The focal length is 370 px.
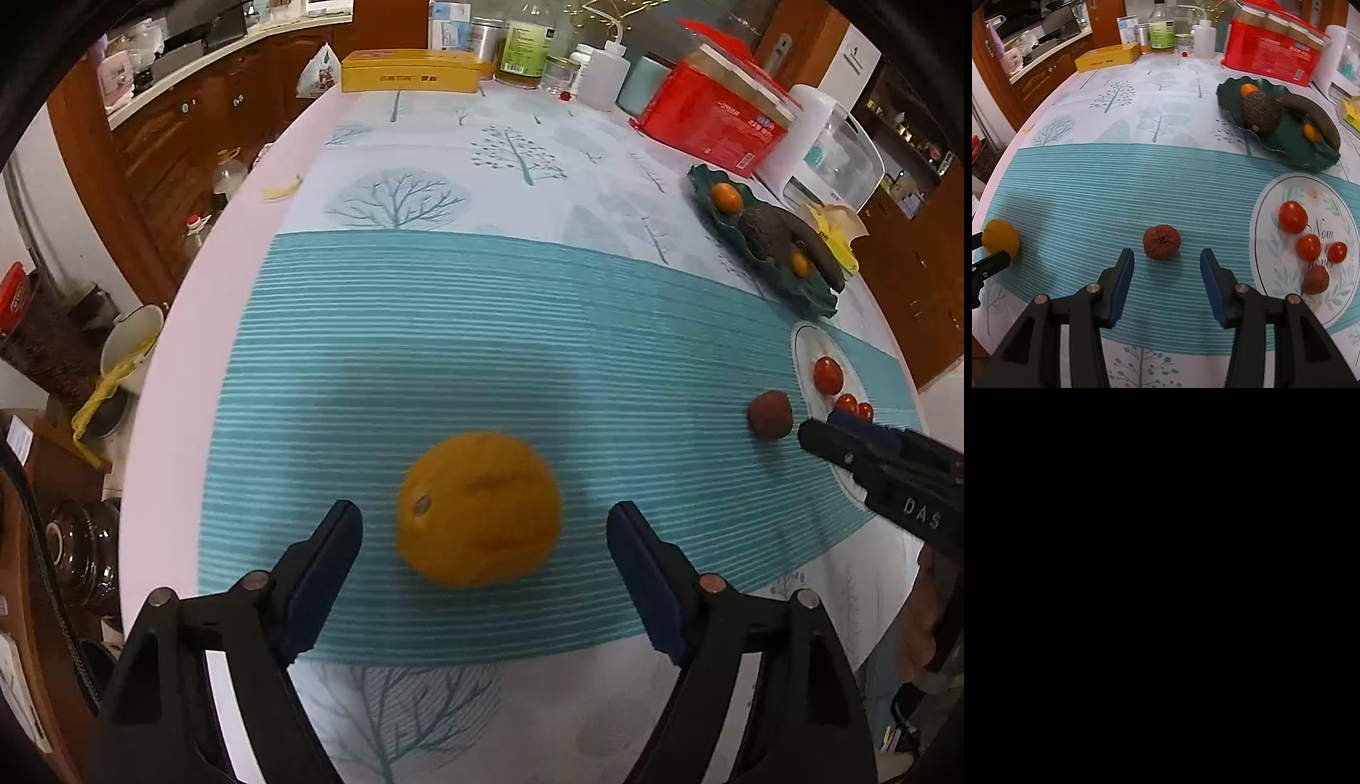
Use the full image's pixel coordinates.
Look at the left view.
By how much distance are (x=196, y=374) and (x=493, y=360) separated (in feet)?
0.502

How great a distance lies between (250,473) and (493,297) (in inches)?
5.89

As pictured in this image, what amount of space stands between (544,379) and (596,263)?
4.15 inches

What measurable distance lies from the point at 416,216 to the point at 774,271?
31.9 centimetres

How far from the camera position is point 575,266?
0.719 feet

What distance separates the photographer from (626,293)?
0.715 feet

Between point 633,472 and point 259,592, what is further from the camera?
point 633,472

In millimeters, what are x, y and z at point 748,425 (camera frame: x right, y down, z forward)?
(173, 10, 193)

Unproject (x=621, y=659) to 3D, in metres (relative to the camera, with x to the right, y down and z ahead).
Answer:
(0.061, 0.109, 0.126)

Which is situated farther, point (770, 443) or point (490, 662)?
point (770, 443)

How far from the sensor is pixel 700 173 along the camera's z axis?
323mm

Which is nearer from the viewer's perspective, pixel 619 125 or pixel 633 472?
pixel 633 472

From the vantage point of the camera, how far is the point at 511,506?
10.5 centimetres

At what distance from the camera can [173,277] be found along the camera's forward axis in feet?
2.597

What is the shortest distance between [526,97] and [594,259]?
377 millimetres

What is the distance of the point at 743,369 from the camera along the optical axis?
0.698 ft

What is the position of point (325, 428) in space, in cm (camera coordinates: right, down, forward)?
(-6.6, 0.8, 15.0)

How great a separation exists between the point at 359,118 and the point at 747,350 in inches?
16.52

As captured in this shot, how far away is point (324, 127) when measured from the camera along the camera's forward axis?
0.882ft

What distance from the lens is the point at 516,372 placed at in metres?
0.177

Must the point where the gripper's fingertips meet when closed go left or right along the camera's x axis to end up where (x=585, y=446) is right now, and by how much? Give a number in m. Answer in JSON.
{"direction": "right", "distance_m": 0.049}

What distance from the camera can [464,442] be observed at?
0.112 metres

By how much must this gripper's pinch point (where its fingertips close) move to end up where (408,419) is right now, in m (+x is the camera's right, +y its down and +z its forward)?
(-0.031, -0.030, 0.027)

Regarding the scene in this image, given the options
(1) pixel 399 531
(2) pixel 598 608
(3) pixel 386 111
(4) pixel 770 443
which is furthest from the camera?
(3) pixel 386 111

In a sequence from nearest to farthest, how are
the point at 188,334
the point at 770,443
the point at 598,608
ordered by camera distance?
the point at 598,608 < the point at 188,334 < the point at 770,443

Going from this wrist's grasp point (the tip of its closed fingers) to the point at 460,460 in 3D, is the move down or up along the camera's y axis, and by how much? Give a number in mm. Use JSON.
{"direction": "up", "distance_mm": 20}

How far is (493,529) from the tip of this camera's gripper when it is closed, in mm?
28
